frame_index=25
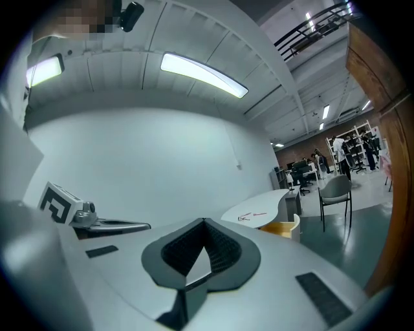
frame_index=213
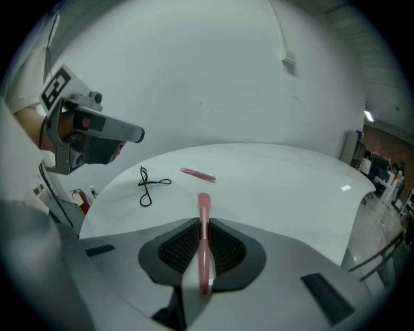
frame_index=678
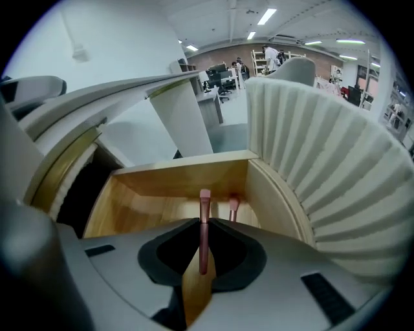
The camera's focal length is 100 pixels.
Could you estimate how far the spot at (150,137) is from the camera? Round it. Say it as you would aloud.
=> eighty-one centimetres
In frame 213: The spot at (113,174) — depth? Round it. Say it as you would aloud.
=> fifty-nine centimetres
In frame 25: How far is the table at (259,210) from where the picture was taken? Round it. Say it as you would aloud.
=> eighty-four centimetres
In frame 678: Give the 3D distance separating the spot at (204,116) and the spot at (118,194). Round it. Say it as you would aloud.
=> one hundred fifty-one centimetres
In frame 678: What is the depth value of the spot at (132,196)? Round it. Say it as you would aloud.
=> twenty-three centimetres
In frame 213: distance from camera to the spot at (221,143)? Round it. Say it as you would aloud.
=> fifty-two centimetres
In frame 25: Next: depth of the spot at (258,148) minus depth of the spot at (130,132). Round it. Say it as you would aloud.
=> one hundred twenty-two centimetres
